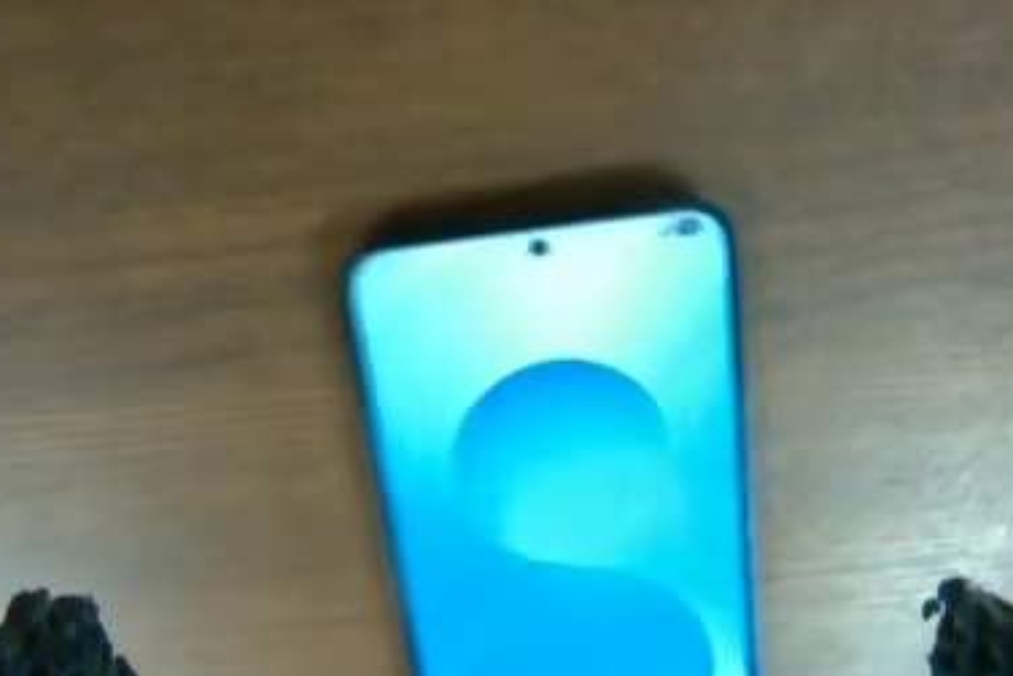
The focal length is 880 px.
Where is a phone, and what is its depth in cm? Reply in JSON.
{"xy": [548, 329], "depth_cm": 17.3}
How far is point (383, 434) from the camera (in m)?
0.176
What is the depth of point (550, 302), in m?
0.172
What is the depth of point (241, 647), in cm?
19.6
